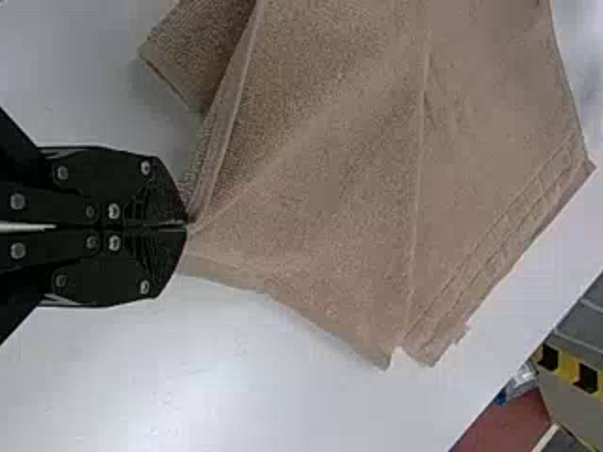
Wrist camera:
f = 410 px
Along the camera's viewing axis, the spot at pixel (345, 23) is 0.292 m out.
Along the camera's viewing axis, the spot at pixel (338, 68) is 0.295 m out.
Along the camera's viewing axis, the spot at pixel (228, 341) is 0.327 m out.
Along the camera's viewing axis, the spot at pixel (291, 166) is 0.300 m out.
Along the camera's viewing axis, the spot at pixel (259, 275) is 0.321 m out.
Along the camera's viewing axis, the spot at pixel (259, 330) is 0.337 m out.
